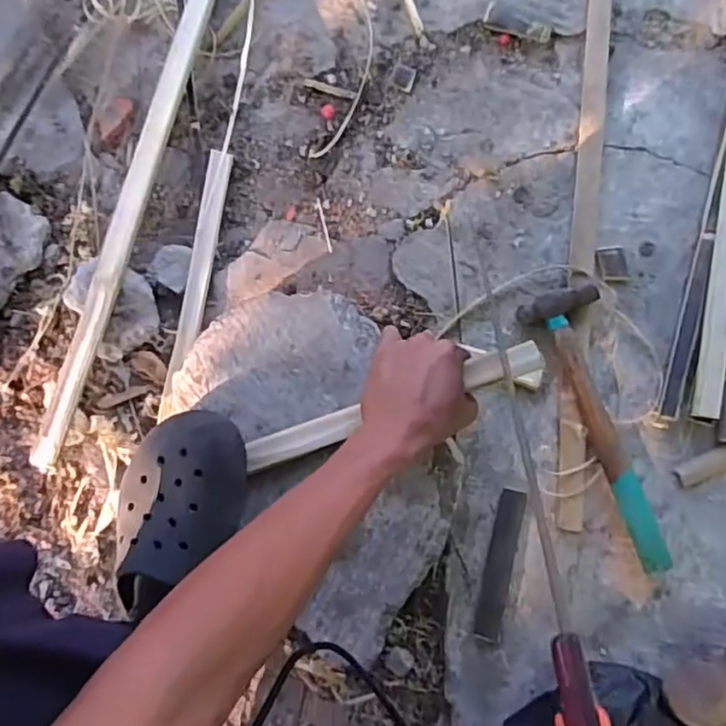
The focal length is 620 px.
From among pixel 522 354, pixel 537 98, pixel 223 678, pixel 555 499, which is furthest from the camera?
pixel 537 98

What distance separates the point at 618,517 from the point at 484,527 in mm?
130

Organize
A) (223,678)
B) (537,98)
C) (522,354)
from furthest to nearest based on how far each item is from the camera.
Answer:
(537,98) → (522,354) → (223,678)

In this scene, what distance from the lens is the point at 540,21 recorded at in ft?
2.24

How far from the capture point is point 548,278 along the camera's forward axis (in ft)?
2.12

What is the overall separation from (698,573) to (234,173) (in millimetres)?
641

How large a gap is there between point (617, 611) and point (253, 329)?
1.487 feet

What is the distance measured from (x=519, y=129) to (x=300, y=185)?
0.822ft

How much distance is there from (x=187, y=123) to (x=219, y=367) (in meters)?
0.29

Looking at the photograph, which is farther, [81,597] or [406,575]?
[81,597]

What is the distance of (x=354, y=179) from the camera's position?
2.302ft

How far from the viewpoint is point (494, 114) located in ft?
2.27

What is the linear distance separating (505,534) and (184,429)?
1.076 ft

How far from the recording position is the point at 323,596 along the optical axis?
609 millimetres

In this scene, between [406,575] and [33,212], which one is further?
[33,212]

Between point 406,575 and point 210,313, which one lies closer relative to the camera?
point 406,575

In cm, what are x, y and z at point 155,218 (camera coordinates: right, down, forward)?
(-24.1, -16.8, 72.4)

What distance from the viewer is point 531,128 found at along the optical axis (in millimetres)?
676

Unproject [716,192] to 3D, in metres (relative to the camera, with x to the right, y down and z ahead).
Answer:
(0.357, -0.172, 0.628)

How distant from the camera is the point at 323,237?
2.276 ft

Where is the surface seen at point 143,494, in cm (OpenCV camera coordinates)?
(-21.0, 12.6, 59.4)

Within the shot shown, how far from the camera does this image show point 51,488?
713 mm

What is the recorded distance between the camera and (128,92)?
0.75 m
